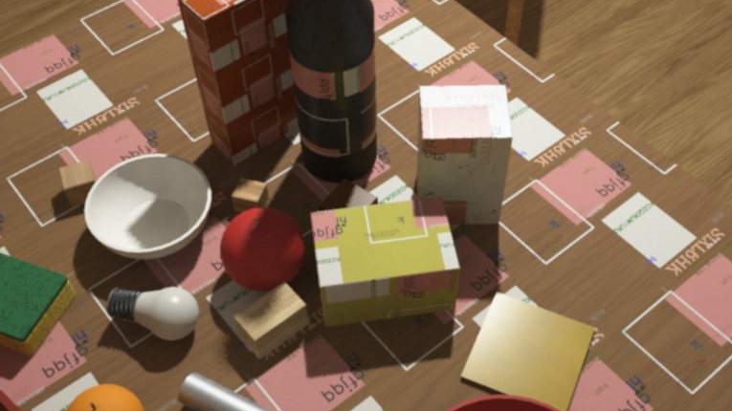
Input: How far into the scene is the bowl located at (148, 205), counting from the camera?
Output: about 0.862 metres
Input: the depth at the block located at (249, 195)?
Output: about 0.844 metres
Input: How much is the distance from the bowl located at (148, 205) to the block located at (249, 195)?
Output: about 0.101 metres
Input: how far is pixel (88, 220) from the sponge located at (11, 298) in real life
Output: about 0.093 metres
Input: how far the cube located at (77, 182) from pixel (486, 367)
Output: about 0.419 metres
